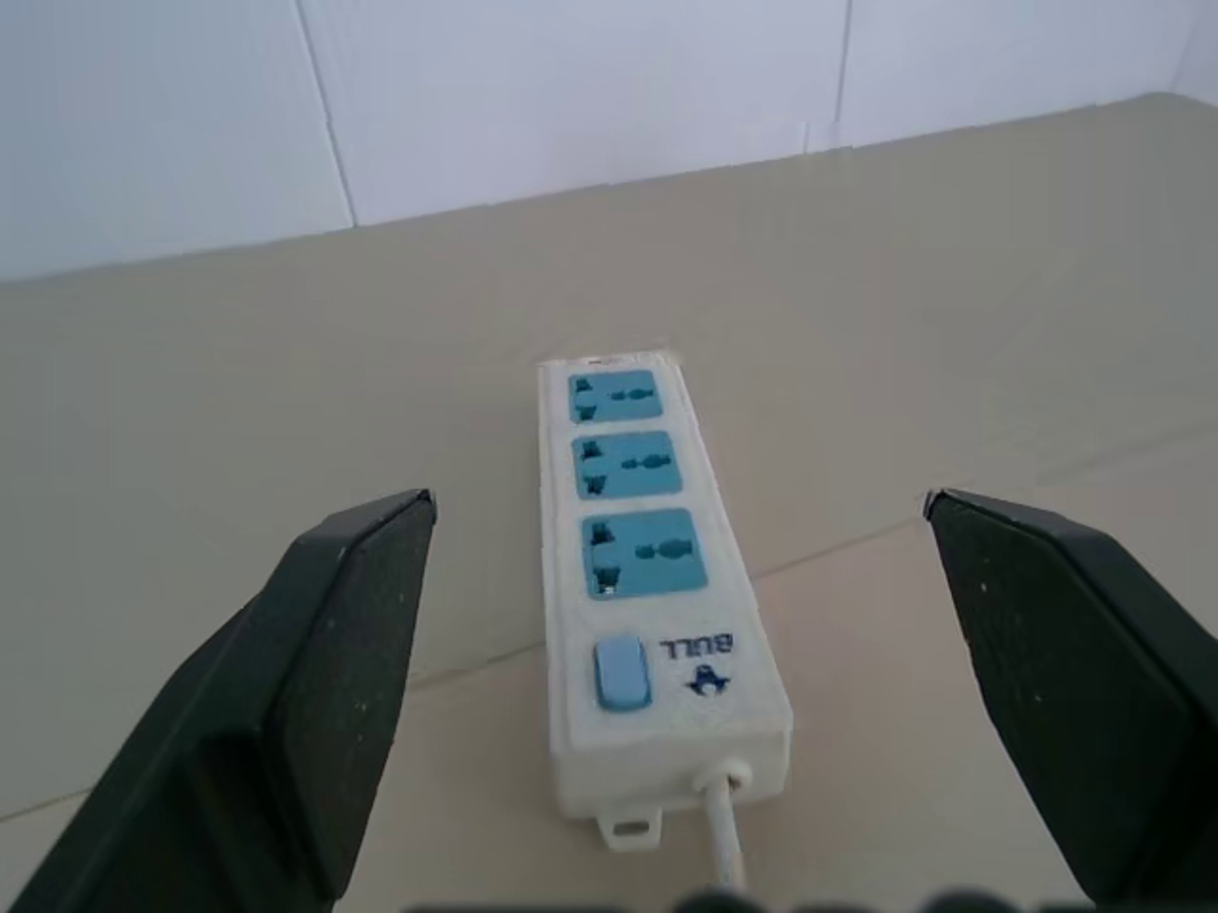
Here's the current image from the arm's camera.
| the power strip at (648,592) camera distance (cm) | 19.2 |
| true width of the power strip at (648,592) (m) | 0.053 |
